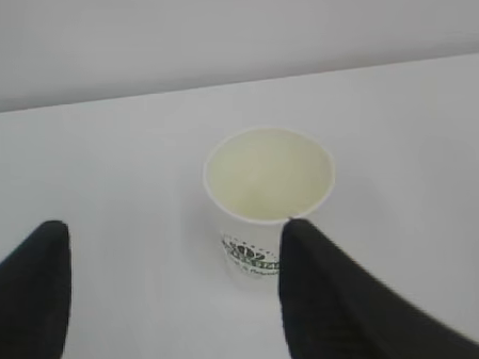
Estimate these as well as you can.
The paper cup at (266,186) sideways from the fingers: how far?
1) right: 3.1 in
2) left: 3.1 in
Answer: 1) right: 3.1 in
What is the forward (approach-axis) distance from the jaw tips to the paper cup at (266,186)?
1) 20.8 in
2) 6.0 in
3) 3.2 in
4) 11.2 in
Answer: 4) 11.2 in
